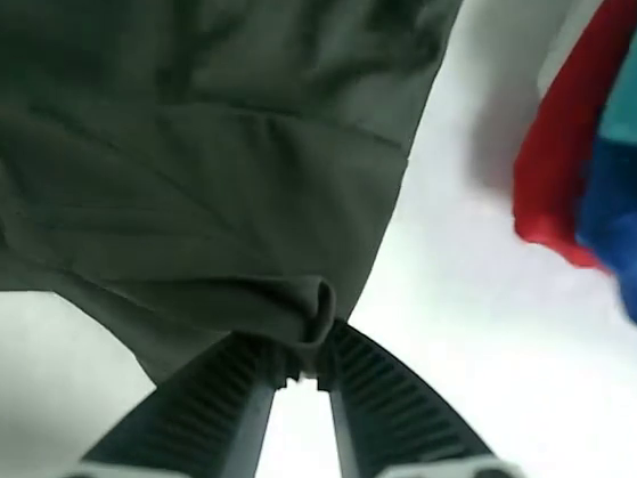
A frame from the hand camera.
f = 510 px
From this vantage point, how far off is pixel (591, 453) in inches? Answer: 8.0 in
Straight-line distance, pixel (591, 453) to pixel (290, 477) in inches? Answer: 4.8 in
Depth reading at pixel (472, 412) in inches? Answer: 7.8 in
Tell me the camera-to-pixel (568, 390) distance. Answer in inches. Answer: 7.8 in
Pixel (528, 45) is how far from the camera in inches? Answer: 7.0 in
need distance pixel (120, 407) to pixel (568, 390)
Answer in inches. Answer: 6.7 in
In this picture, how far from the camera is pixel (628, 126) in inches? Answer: 4.6 in
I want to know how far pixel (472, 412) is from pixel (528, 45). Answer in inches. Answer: 5.4 in
